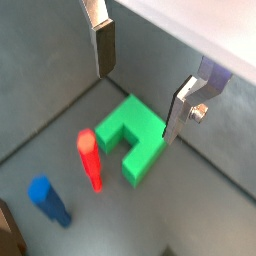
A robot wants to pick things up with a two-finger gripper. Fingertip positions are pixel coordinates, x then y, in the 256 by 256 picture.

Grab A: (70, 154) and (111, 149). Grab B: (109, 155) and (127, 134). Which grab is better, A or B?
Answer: A

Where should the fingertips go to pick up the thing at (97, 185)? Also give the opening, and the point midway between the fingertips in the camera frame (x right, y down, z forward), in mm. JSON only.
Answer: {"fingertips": [[74, 166], [106, 152]], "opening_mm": 44, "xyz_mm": [-46, 30, 210]}

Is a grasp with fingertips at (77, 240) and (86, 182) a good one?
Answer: No

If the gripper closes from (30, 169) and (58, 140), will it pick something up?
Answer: No

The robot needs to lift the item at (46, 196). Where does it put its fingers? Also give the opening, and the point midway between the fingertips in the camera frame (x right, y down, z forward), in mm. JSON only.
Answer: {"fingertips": [[34, 223], [64, 183]], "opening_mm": 43, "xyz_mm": [-88, 64, 182]}

